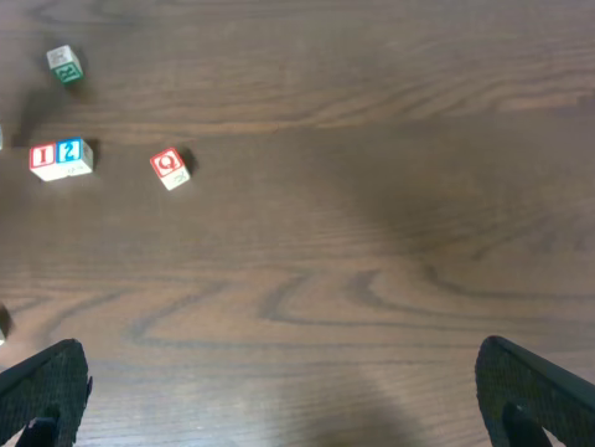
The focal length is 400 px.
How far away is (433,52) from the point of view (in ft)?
1.733

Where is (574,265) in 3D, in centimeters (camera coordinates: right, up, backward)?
(28.5, -4.3, -42.8)

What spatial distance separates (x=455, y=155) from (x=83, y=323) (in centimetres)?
44.9

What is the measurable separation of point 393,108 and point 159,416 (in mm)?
426

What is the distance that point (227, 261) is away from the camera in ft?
1.407

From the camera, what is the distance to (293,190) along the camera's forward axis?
0.458 metres

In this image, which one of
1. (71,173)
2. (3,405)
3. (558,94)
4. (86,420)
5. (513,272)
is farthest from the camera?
(558,94)

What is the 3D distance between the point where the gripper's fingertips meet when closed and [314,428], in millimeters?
319

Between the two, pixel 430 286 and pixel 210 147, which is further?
pixel 210 147

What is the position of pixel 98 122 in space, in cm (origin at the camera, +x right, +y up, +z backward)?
(-25.2, 12.8, -49.3)

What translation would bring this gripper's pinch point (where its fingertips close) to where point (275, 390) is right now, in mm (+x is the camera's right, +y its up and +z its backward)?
(-16, -125, -289)

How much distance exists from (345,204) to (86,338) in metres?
0.308

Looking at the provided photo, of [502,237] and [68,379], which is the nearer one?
[68,379]

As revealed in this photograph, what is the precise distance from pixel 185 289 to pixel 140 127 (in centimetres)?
21.7

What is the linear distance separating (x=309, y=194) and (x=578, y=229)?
0.288 metres

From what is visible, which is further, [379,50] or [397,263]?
[379,50]

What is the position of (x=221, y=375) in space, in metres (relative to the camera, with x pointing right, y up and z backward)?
(-0.075, -0.148, -0.389)

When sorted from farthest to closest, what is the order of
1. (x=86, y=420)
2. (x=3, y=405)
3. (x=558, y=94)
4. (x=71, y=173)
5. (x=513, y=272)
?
(x=558, y=94), (x=71, y=173), (x=513, y=272), (x=86, y=420), (x=3, y=405)

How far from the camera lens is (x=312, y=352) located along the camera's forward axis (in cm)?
39.7

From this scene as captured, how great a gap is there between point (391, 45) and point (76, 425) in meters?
0.553

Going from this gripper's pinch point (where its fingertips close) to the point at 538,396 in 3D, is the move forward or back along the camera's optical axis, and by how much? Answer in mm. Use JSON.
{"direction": "back", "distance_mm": 21}

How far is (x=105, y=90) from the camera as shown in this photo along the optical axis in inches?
20.11

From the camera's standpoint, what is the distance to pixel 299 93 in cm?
50.6

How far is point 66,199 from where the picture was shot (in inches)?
17.92

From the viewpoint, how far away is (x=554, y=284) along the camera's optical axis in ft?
1.379

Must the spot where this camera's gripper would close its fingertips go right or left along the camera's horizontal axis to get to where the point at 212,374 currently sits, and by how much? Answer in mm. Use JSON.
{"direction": "left", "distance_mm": 78}

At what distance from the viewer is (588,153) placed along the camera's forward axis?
1.556ft
